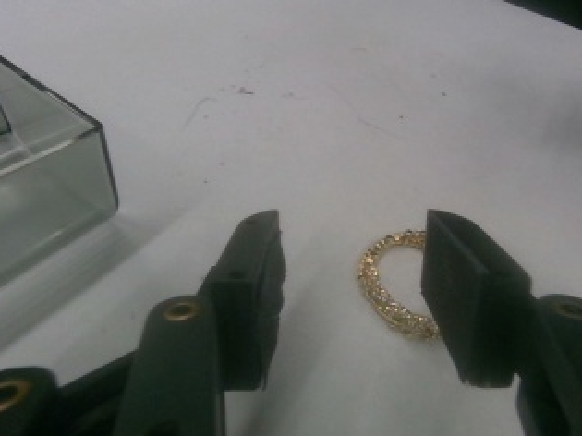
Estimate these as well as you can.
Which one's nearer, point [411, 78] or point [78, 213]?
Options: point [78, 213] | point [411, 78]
point [78, 213]

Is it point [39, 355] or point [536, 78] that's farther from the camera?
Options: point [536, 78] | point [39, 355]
point [536, 78]

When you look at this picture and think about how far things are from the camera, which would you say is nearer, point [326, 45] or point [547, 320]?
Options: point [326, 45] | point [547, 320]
point [547, 320]

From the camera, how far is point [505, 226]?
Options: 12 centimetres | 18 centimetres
18 centimetres

